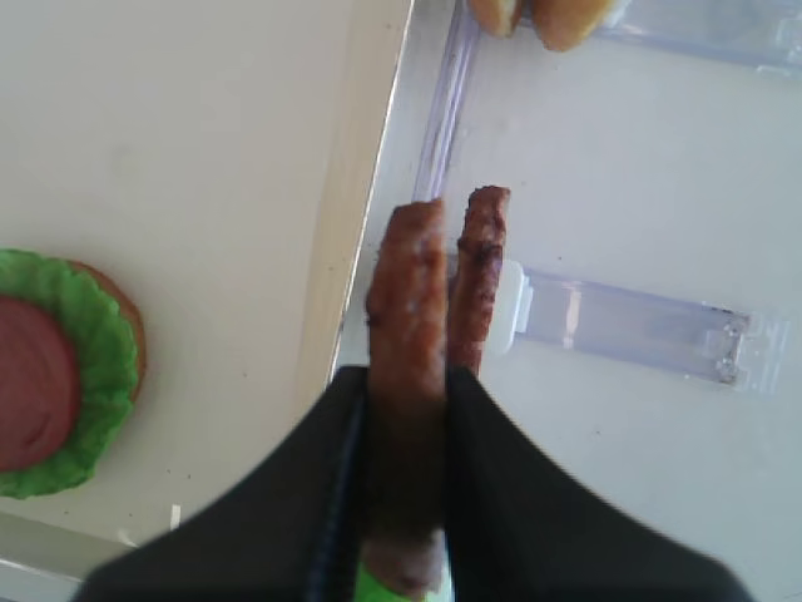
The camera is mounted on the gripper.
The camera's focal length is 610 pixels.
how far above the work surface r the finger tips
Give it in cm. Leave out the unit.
17.6
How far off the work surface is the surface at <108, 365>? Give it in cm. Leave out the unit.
2.0
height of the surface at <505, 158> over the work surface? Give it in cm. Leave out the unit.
0.0
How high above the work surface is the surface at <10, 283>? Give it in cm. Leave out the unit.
1.9
